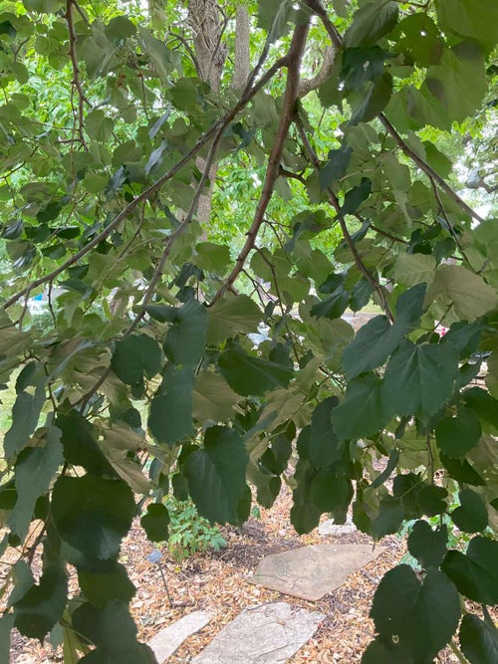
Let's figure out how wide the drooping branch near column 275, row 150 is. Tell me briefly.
Close to 0.02 m.
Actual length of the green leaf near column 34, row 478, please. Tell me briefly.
Around 0.14 m, longest side.
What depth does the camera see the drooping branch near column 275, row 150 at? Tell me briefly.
It's roughly 1.48 m from the lens.
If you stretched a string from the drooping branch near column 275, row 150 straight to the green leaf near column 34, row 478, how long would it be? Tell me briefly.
Estimated: 0.70 m.
